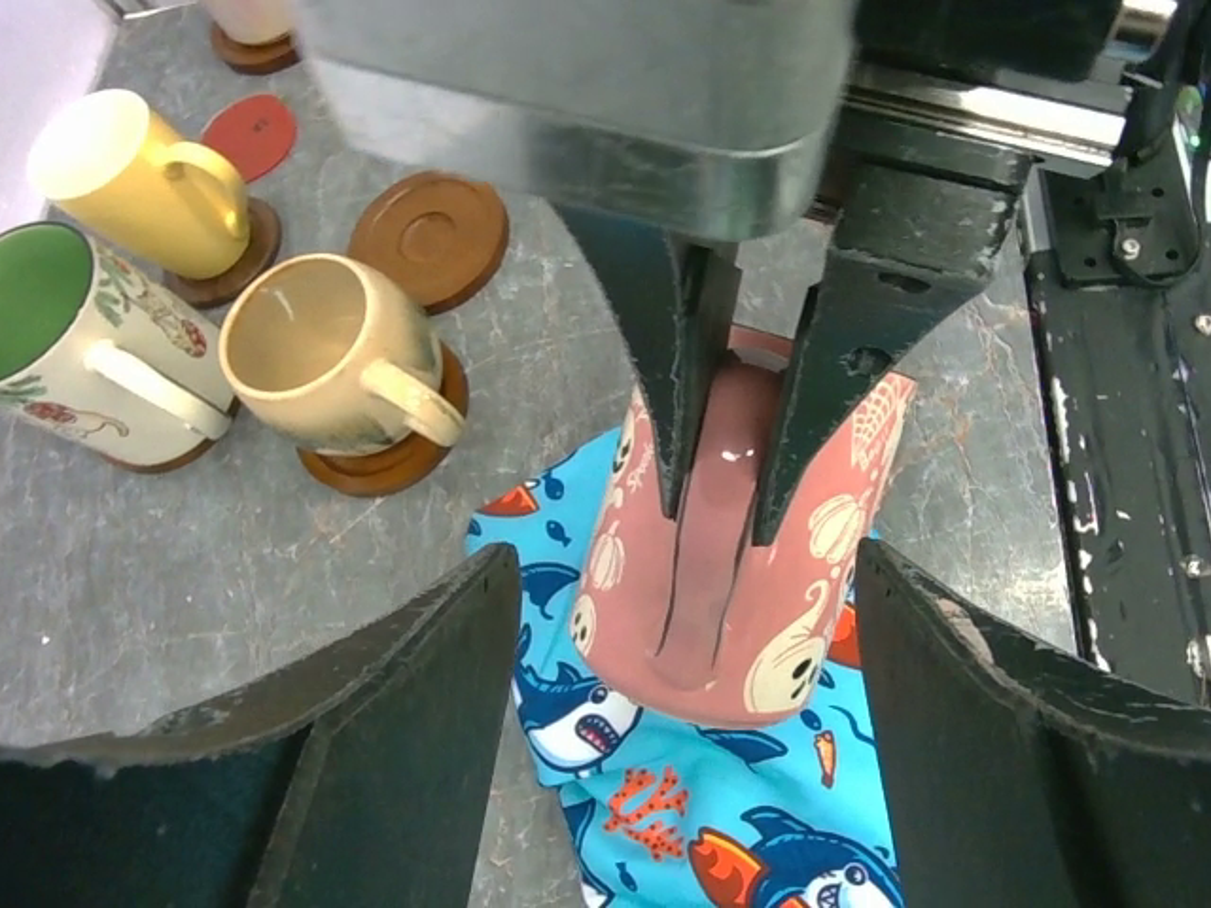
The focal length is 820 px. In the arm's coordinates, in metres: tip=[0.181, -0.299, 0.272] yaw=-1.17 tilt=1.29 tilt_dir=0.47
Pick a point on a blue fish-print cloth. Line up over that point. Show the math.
Blue fish-print cloth: pixel (684, 793)
Spot straight below the gripper: (769, 648)
Gap right in the image: about -0.061 m
Gap up in the image: about -0.037 m
Image right, in the arm's axes = (cos(yaw), sin(yaw)) = (cos(-1.17), sin(-1.17)) = (0.390, -0.921)
Image up, in the arm's axes = (-sin(yaw), cos(yaw)) = (0.921, 0.390)
Move = gap right * image right + gap up * image up = -0.061 * (0.390, -0.921) + (-0.037) * (0.921, 0.390) = (-0.058, 0.042) m
Target = tip + move = (0.181, -0.299) + (-0.058, 0.042) = (0.123, -0.257) m
Distance to move = sqrt((-0.058)^2 + 0.042^2) = 0.072 m
Lined up to begin with (within 0.02 m)? 0.072 >= 0.02, so no
